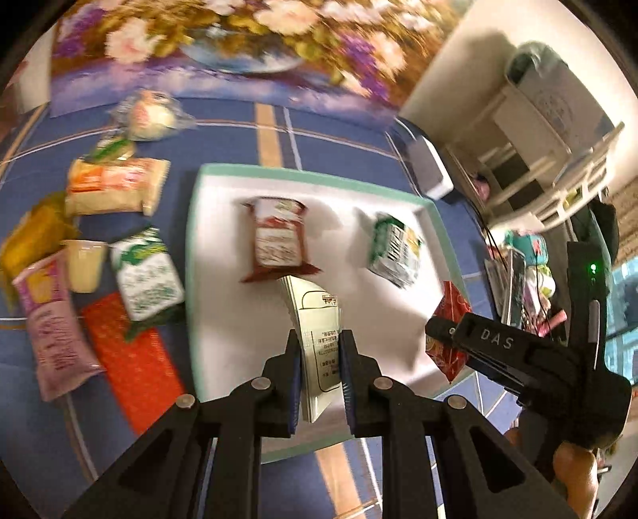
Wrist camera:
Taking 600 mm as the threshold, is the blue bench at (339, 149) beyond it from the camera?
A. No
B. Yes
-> A
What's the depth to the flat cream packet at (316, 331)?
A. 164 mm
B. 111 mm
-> B
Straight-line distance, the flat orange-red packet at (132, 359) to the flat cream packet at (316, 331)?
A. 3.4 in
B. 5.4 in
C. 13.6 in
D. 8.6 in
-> B
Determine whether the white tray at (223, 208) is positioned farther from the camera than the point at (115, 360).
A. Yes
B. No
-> A
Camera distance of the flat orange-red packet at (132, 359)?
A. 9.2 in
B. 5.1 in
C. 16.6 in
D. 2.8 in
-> B
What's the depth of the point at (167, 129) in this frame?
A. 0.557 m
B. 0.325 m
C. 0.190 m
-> C
